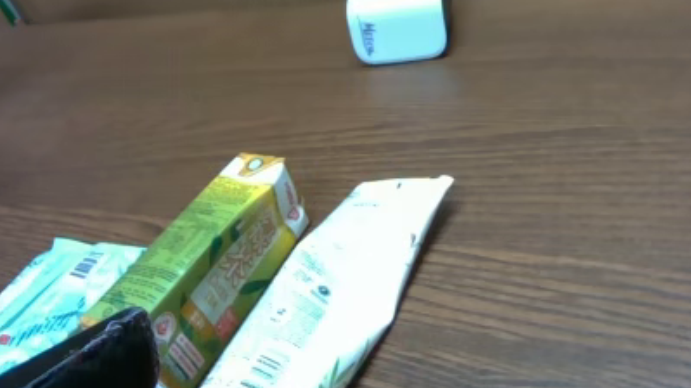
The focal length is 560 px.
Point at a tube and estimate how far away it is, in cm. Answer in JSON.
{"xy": [319, 319], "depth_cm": 27.2}
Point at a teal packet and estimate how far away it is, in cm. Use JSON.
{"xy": [26, 321], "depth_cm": 31.8}
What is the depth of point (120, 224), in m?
0.419
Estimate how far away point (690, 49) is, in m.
0.456
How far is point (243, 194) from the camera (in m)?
0.323
